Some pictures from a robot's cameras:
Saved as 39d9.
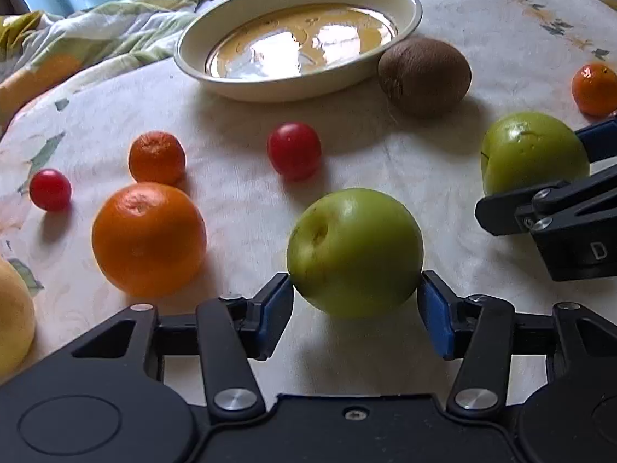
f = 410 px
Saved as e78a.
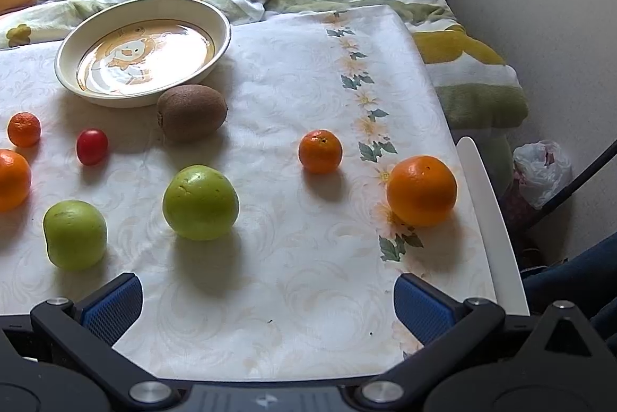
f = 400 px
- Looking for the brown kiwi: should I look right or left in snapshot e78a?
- left
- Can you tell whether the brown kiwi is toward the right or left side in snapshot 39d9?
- right
